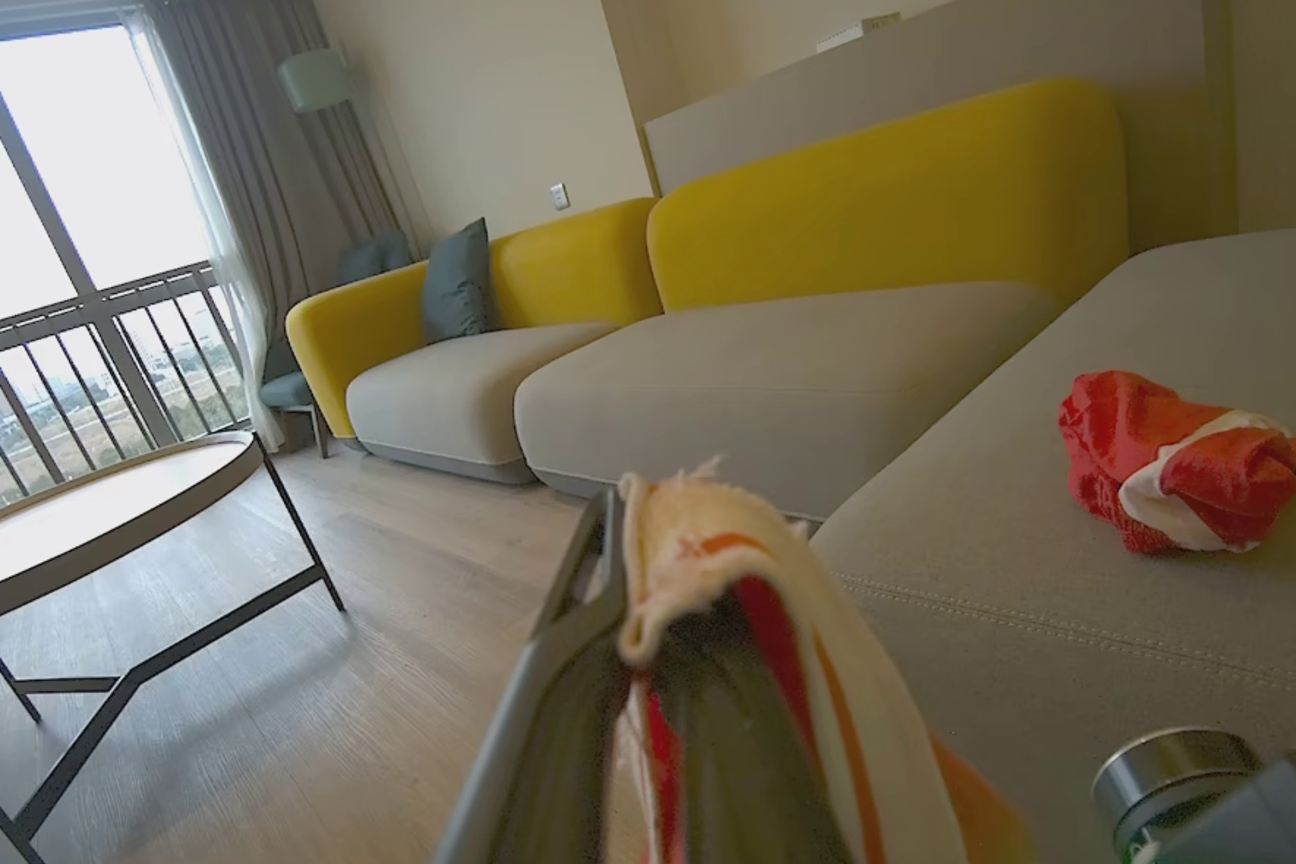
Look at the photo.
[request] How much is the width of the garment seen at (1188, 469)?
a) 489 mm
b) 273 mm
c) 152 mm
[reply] c) 152 mm
